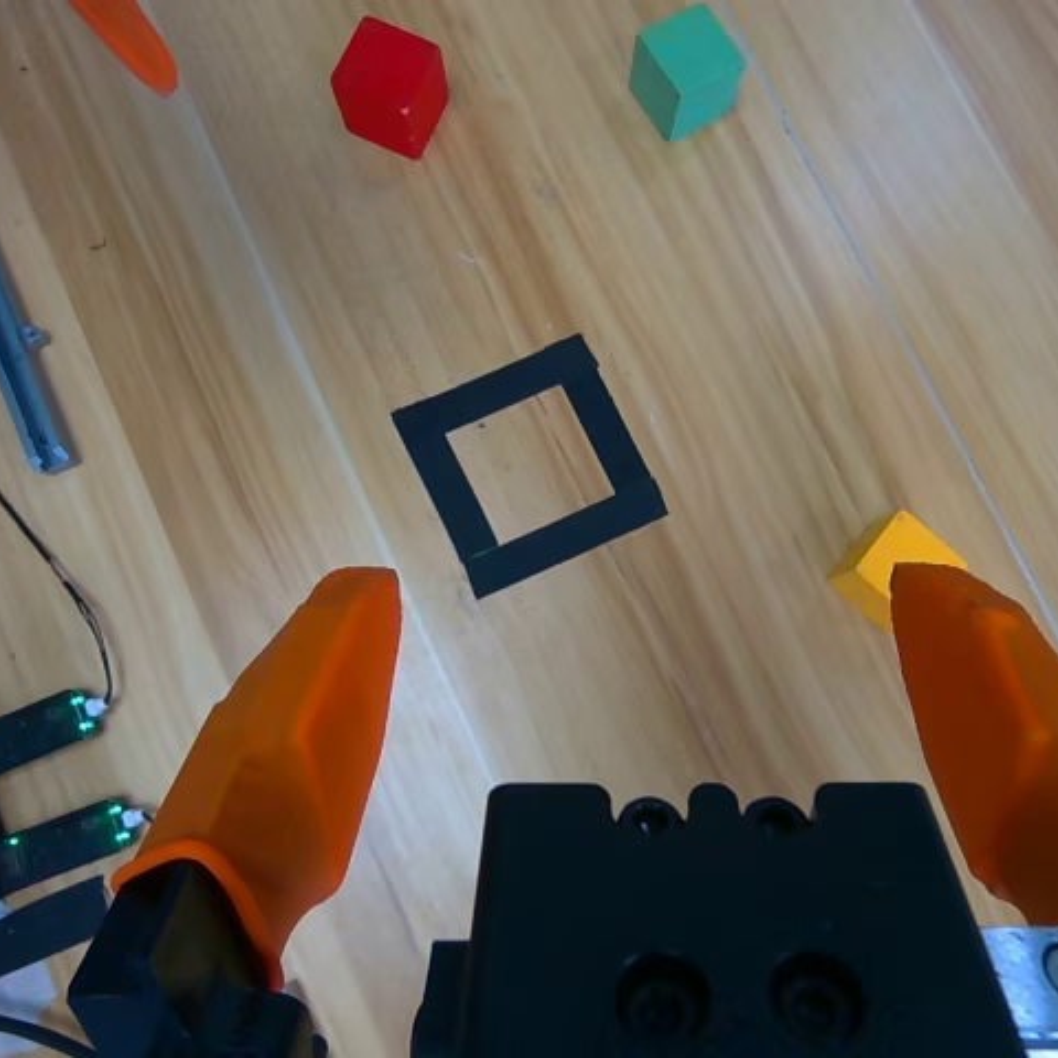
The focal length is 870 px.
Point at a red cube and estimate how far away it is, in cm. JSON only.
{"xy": [386, 82], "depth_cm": 40.7}
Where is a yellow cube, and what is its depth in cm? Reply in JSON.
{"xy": [902, 538], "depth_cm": 39.4}
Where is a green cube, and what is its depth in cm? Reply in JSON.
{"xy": [686, 76], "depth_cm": 42.1}
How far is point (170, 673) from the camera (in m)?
0.397
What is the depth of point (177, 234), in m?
0.428
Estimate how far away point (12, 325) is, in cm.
40.3
